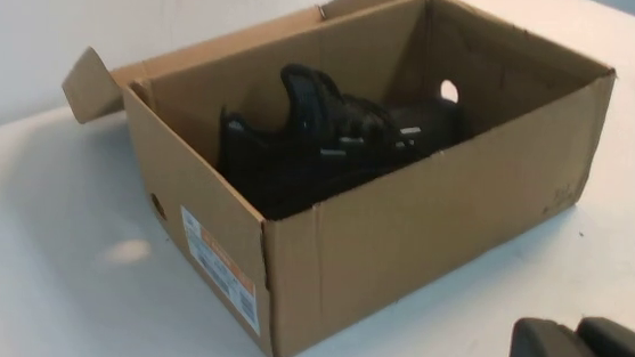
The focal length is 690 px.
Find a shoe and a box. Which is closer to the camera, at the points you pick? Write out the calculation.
Shoe: pixel (327, 147), depth: about 53.1 cm
Box: pixel (418, 227), depth: about 45.2 cm
Depths: 45.2 < 53.1
Answer: box
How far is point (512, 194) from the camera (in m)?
0.496
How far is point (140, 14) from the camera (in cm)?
72.0
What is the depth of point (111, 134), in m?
0.716
